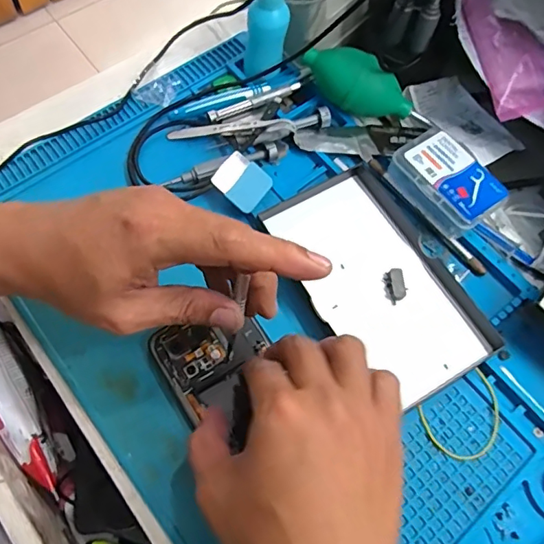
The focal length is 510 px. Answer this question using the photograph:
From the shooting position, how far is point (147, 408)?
351mm

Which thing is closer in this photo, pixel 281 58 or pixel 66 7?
pixel 281 58

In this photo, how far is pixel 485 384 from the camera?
38.4cm

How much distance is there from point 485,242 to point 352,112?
156 mm

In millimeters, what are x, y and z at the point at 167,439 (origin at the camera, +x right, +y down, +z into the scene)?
(-72, 114, 347)

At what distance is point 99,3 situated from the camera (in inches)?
58.88

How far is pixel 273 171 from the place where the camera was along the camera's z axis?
16.90 inches

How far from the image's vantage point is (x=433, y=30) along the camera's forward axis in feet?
1.352

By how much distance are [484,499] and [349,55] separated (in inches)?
13.76

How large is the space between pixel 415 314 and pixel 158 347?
0.630 ft

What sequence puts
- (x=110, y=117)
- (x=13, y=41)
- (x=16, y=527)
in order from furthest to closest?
1. (x=13, y=41)
2. (x=110, y=117)
3. (x=16, y=527)

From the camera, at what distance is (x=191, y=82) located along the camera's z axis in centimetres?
46.4

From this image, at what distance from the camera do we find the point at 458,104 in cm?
46.4

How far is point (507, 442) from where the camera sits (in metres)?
0.372

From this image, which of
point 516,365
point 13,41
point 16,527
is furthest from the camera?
point 13,41

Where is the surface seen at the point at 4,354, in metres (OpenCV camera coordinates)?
(-0.216, 0.067, 0.401)

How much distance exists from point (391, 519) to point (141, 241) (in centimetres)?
18.0

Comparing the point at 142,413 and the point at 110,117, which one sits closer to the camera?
the point at 142,413

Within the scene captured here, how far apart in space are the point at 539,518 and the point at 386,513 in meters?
0.171

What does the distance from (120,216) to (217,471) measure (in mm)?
142

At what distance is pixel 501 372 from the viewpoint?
387 millimetres

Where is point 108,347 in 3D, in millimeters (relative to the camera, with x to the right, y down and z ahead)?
(-120, 55, 366)

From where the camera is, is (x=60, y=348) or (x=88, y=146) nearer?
(x=60, y=348)
